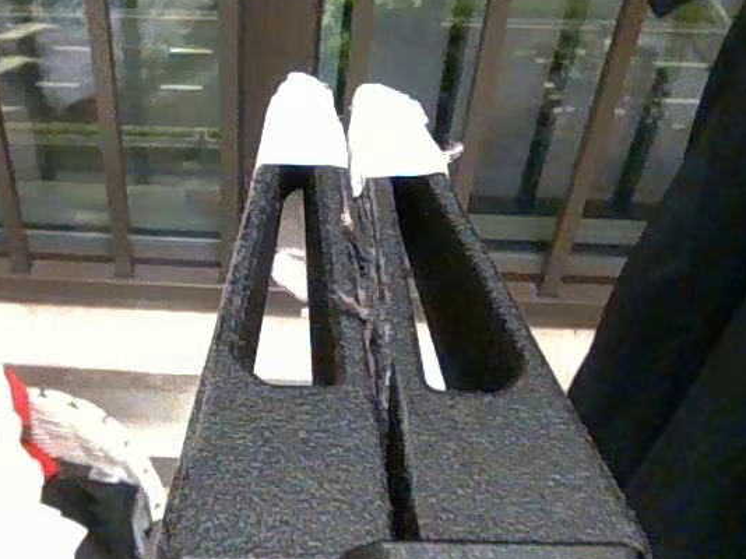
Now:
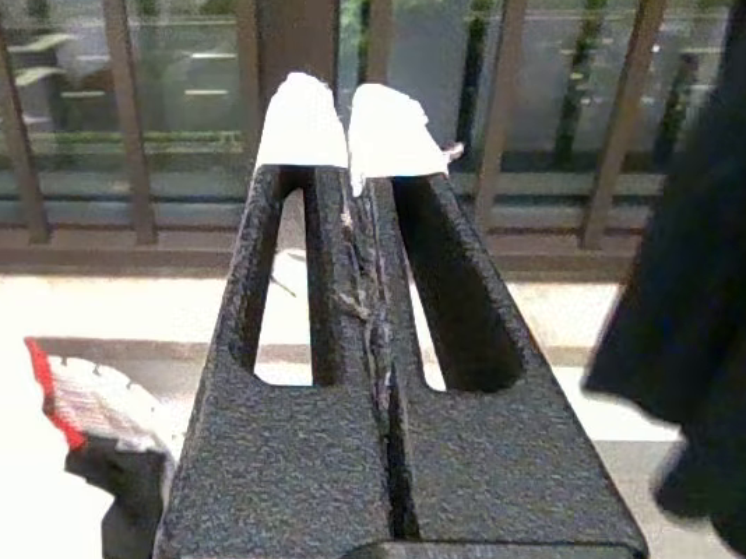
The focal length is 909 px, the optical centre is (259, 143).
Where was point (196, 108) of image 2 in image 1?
[171, 102]
